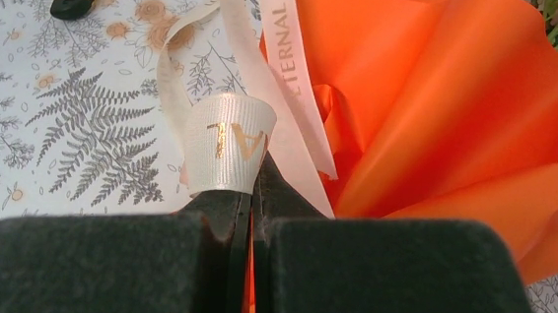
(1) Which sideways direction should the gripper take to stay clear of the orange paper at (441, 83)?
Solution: left
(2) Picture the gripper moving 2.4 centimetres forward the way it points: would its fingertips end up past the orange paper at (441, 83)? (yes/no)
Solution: no
